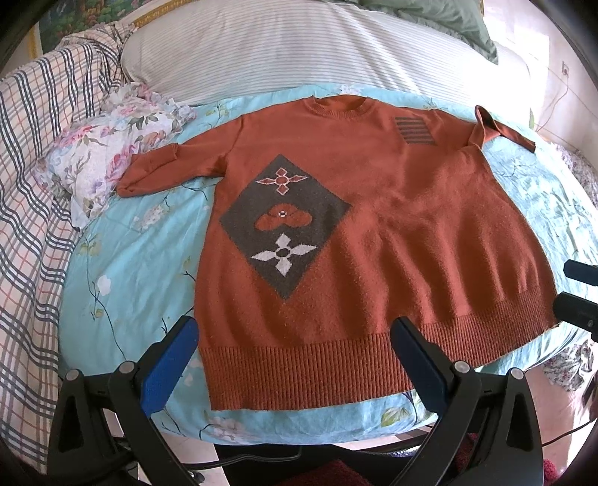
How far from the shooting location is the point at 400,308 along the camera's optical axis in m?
0.197

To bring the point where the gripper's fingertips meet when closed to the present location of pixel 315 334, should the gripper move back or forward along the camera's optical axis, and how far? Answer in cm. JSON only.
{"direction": "forward", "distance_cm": 6.1}

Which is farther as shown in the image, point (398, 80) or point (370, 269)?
point (398, 80)

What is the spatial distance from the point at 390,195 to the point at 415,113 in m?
0.296

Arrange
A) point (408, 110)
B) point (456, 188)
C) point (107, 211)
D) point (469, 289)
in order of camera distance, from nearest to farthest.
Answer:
1. point (469, 289)
2. point (456, 188)
3. point (107, 211)
4. point (408, 110)

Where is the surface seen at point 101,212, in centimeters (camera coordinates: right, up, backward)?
(-39.8, 8.0, -34.5)

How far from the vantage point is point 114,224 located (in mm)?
317

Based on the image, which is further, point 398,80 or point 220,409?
point 398,80

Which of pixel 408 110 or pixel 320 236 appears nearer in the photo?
pixel 320 236

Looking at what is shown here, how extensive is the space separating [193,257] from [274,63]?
0.532 meters

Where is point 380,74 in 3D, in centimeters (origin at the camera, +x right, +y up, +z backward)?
(23.3, 48.3, -46.0)

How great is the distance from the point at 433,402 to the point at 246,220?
265 mm

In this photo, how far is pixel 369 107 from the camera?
40.6 centimetres

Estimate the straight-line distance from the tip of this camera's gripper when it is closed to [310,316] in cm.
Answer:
7.6

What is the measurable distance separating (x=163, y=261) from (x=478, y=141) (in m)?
0.585

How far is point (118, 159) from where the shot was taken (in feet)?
1.221

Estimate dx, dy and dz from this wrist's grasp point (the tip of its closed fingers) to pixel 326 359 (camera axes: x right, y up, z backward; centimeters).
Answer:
(2.7, -5.6, -4.8)

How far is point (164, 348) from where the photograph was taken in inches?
2.95

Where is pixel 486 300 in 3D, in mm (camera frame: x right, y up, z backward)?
(208, -53, -182)

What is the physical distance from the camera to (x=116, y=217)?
329 mm

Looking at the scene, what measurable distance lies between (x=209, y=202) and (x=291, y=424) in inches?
11.70

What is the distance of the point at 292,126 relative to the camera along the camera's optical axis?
405mm

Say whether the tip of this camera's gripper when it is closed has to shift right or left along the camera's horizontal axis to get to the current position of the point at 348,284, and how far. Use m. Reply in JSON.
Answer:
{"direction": "right", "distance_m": 0.051}

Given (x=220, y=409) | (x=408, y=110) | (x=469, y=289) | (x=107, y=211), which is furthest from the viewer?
(x=408, y=110)

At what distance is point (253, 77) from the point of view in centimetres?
47.9

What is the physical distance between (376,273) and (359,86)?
21.56 inches

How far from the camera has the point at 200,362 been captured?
0.184 metres
